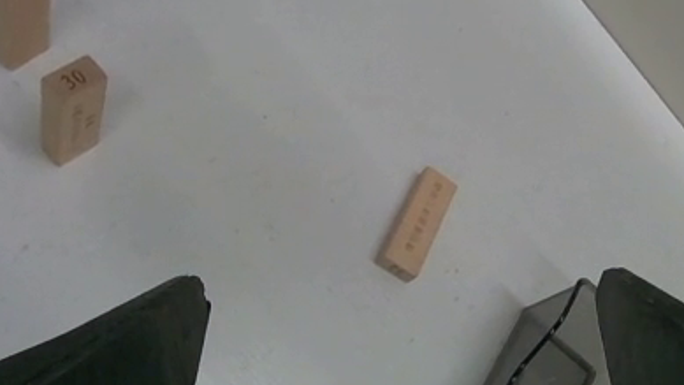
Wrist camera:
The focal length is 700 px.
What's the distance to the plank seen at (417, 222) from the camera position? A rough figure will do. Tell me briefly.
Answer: Estimated at 444 mm.
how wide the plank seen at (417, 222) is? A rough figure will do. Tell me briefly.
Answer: The plank seen at (417, 222): about 27 mm.
